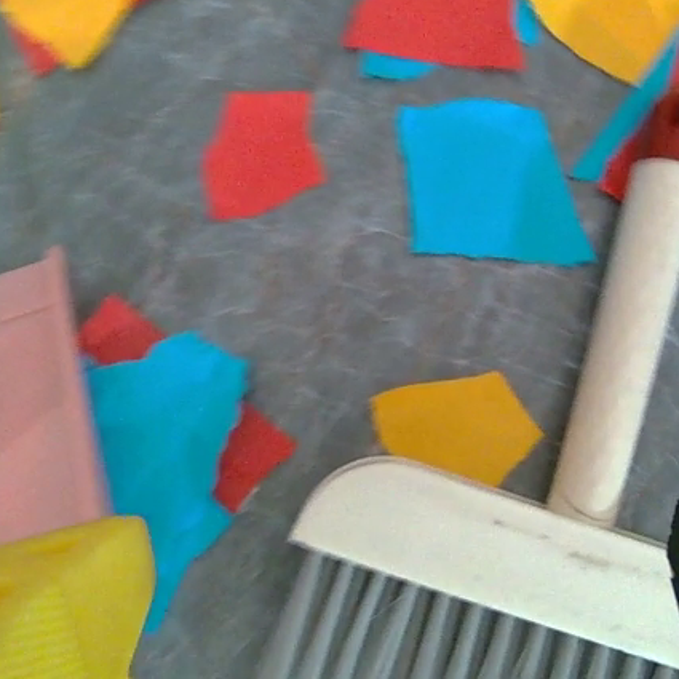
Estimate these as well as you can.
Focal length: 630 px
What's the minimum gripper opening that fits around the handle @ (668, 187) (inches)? 0.8 inches
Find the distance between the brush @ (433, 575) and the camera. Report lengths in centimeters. 17.5 centimeters
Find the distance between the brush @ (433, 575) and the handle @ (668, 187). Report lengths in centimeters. 13.8 centimeters
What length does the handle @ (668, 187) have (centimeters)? 11.5 centimeters
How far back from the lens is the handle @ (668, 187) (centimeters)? 19.9 centimeters
